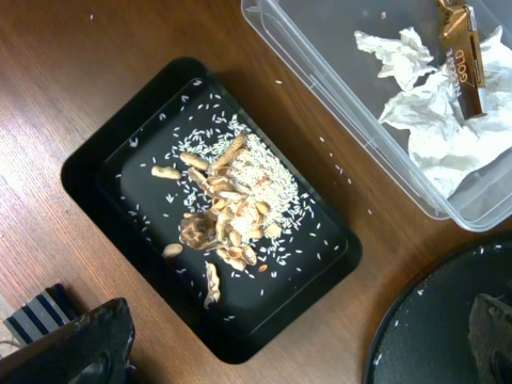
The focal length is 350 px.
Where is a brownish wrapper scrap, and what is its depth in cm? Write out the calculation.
Position in the image: (460, 42)
Edges: (446, 61), (480, 54)
Span in pixels = sqrt((480 - 446)^2 + (61 - 54)^2) = 35 px
Physical span ≈ 3.3 cm
Depth = focal length * physical span / span in pixels = 350 * 3.3 / 35 = 33.0 cm
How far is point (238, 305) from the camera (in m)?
0.380
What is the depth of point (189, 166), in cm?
36.6
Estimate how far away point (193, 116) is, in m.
0.366
